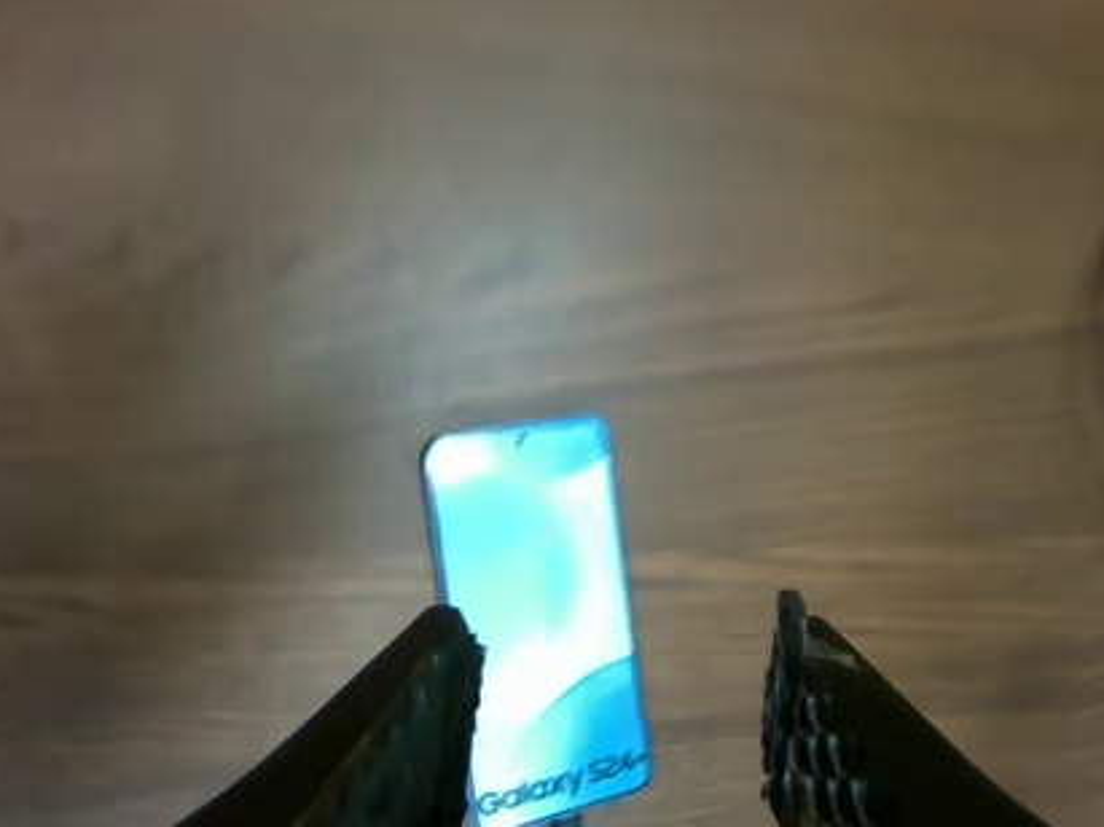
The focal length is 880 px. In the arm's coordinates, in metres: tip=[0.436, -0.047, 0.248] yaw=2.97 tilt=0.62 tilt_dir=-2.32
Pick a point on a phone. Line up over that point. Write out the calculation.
Phone: at (514, 476)
Where the gripper would land: (384, 460)
Gap right in the picture: about 0.049 m
Gap up in the picture: about -0.007 m
Picture right, in the arm's axes = (cos(yaw), sin(yaw)) = (cos(2.97), sin(2.97)) = (-0.985, 0.171)
Picture up, in the arm's axes = (-sin(yaw), cos(yaw)) = (-0.171, -0.985)
Move = gap right * picture right + gap up * picture up = 0.049 * (-0.985, 0.171) + (-0.007) * (-0.171, -0.985) = (-0.047, 0.015) m
New position = tip + move = (0.436, -0.047) + (-0.047, 0.015) = (0.389, -0.032) m
Length of the move = sqrt((-0.047)^2 + 0.015^2) = 0.049 m
Lined up before moving (within 0.02 m)? 0.049 >= 0.02, so no
